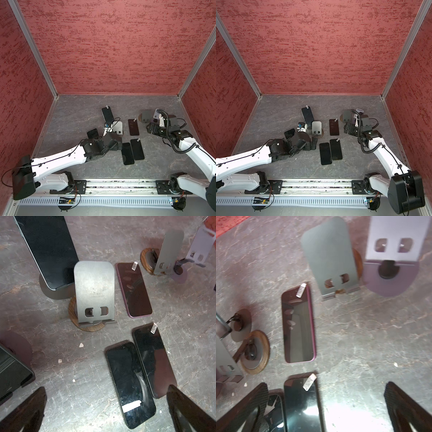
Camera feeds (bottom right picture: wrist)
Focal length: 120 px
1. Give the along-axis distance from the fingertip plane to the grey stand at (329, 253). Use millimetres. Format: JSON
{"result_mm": 141}
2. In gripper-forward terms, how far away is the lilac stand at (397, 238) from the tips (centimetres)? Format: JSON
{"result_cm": 10.3}
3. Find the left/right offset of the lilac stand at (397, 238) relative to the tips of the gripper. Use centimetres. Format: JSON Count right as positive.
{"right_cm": 8.6}
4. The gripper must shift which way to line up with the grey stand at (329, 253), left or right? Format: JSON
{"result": "right"}
